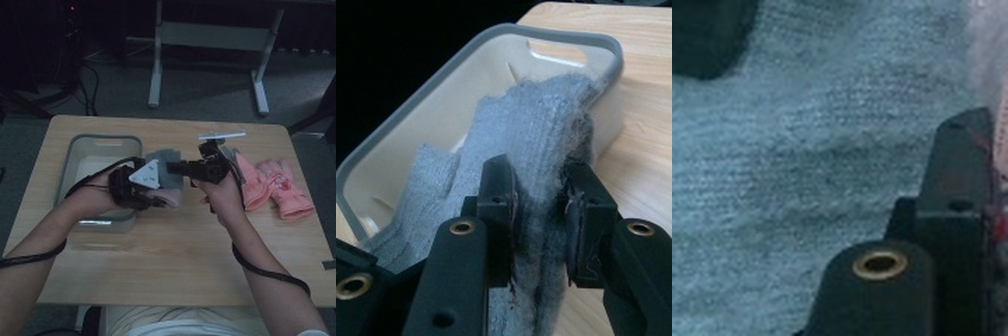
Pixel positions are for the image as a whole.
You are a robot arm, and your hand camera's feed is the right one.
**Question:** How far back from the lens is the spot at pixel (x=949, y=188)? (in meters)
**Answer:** The spot at pixel (x=949, y=188) sits about 0.081 meters away.

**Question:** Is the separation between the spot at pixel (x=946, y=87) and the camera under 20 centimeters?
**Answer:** yep

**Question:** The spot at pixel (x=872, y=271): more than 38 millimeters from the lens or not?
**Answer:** yep

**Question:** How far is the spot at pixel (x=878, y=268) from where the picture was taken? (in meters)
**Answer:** 0.072 meters, roughly.

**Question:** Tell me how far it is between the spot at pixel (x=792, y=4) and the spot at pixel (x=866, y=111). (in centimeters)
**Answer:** Looks like 3.3 centimeters.

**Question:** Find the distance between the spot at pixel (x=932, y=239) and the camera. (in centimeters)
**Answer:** The depth is 7.6 centimeters.

